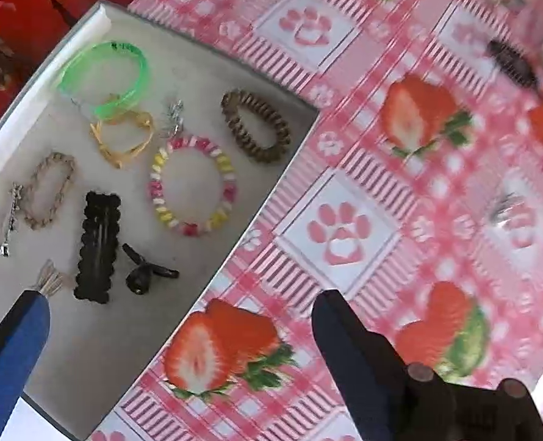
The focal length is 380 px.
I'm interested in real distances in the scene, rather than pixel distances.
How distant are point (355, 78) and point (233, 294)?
19.8 centimetres

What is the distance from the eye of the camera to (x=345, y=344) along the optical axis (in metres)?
0.10

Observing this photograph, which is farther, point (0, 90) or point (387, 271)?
point (0, 90)

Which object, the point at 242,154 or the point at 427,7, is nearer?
the point at 242,154

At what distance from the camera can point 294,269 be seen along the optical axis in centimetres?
26.9

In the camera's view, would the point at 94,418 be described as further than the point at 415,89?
No

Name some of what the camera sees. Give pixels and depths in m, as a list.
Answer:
- bench (373, 158): 0.284 m

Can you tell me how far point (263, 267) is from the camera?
0.27 m

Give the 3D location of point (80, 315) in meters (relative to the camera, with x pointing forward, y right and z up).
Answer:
(0.248, -0.139, -0.074)

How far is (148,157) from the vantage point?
0.27 metres

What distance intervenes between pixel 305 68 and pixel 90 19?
0.19m

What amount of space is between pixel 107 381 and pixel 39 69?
10.08 inches

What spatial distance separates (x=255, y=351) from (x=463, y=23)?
1.192 feet

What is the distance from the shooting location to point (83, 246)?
0.824 feet

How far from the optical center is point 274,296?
0.871 feet

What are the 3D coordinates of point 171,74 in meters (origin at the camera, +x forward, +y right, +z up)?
(0.279, -0.078, 0.119)

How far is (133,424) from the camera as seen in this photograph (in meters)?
0.25

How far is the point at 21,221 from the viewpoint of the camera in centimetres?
25.4
